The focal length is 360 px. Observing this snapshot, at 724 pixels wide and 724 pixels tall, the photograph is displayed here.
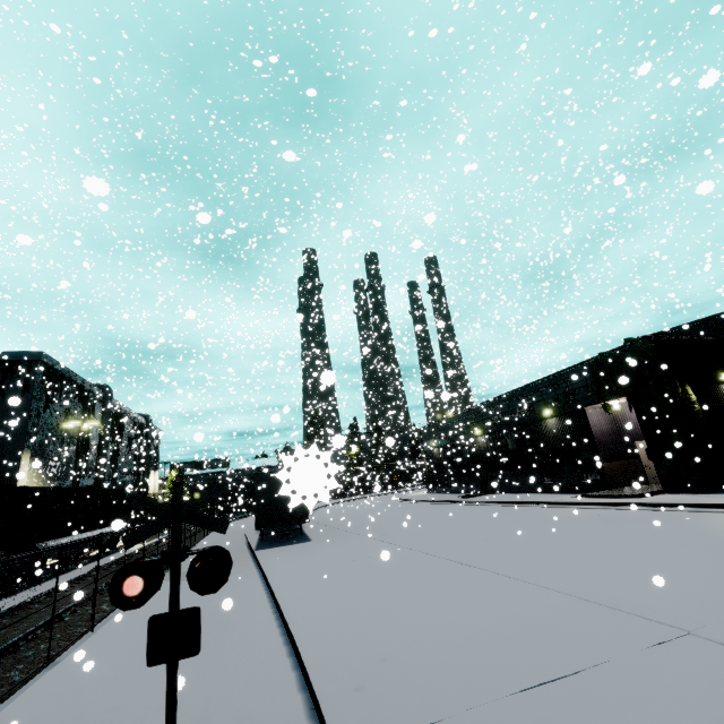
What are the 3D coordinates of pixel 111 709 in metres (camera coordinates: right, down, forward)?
(-3.76, 5.22, 5.43)

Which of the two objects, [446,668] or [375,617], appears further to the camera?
[375,617]

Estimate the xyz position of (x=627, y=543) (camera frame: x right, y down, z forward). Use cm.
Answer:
(812, 556, 1108)

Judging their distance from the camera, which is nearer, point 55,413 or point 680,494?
point 680,494

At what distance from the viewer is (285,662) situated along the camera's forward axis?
6777 mm

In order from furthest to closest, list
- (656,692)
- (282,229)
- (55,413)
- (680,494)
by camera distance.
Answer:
(55,413) > (680,494) > (656,692) > (282,229)

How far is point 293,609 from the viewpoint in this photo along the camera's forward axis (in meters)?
8.19

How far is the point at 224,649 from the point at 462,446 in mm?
32225

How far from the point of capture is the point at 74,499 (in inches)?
757

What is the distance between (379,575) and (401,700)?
6081mm

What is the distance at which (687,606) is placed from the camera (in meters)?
6.41

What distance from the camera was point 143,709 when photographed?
17.7 feet

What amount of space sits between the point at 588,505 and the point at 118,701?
68.4ft

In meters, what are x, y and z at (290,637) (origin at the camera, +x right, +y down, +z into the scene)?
(-1.41, 5.39, 7.09)

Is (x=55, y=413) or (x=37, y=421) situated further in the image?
(x=55, y=413)

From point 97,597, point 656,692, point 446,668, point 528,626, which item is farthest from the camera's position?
point 97,597

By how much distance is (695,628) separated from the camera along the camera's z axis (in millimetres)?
5070

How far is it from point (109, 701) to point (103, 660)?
2.03m

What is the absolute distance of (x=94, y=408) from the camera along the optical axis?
133 feet

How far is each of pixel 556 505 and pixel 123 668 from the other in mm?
21359

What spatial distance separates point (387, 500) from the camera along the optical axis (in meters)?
45.7

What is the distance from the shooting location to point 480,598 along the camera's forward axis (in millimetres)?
7328

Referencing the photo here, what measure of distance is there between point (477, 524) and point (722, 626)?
1341cm
